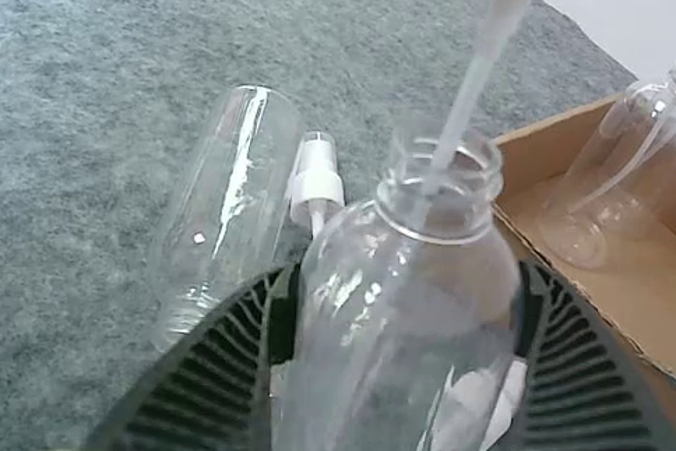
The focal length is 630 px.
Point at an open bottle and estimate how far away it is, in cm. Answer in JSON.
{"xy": [400, 346], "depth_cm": 11.4}
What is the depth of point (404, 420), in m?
0.12
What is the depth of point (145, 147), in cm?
26.5
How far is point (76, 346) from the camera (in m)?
0.20
